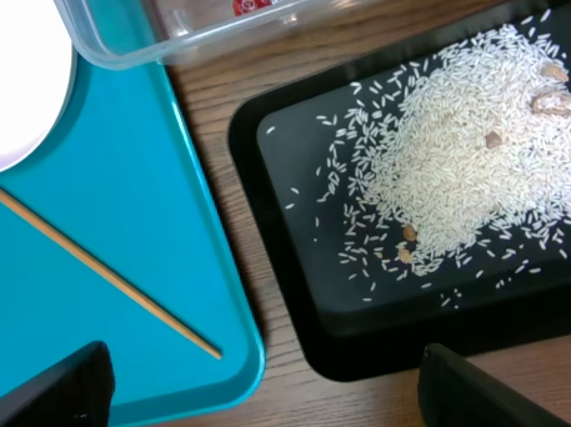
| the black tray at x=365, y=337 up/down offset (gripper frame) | Down by 5 inches |
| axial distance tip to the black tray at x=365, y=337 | 6 inches |
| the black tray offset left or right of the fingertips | Right by 3 inches |
